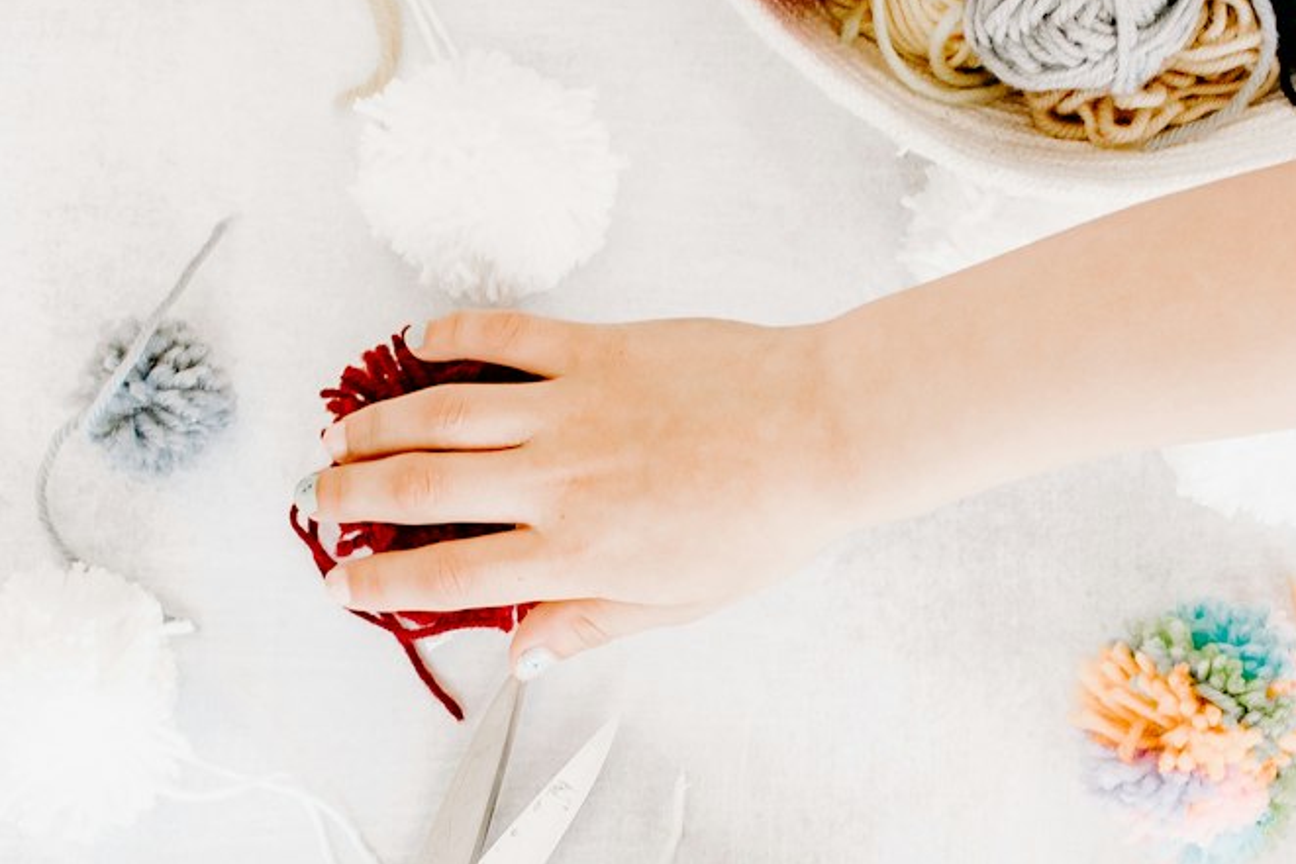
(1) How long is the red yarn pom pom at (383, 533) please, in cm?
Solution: around 8.9cm
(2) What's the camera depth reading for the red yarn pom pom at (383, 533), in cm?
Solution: around 62.1cm
